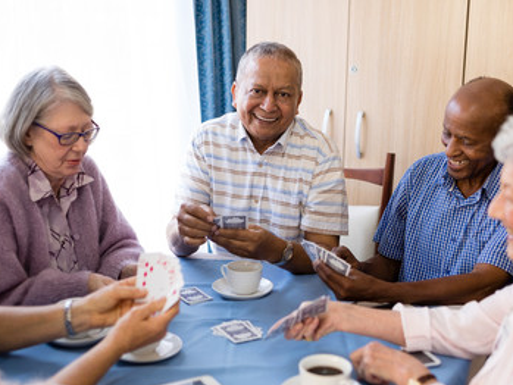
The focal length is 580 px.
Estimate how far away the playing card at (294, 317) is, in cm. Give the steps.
Edges: (268, 329), (328, 302)
Real size ≈ 16.7 cm
Size in the image = sqrt((328 - 268)^2 + (329 - 302)^2) = 66 px
Depth = focal length * real size / size in the image = 580 * 16.7 / 66 = 146.8 cm
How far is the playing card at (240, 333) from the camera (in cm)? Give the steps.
Edges: (212, 331), (262, 331)
Real size ≈ 13.6 cm
Size in the image = 262 - 212 = 50 px
Depth = focal length * real size / size in the image = 580 * 13.6 / 50 = 157.8 cm
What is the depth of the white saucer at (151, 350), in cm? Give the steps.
Edges: (123, 362), (177, 335)
Real size ≈ 14.7 cm
Size in the image = sqrt((177 - 123)^2 + (362 - 335)^2) = 60 px
Depth = focal length * real size / size in the image = 580 * 14.7 / 60 = 142.1 cm
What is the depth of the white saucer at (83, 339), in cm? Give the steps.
Edges: (52, 345), (109, 329)
Real size ≈ 15.3 cm
Size in the image = sqrt((109 - 52)^2 + (345 - 329)^2) = 59 px
Depth = focal length * real size / size in the image = 580 * 15.3 / 59 = 150.4 cm
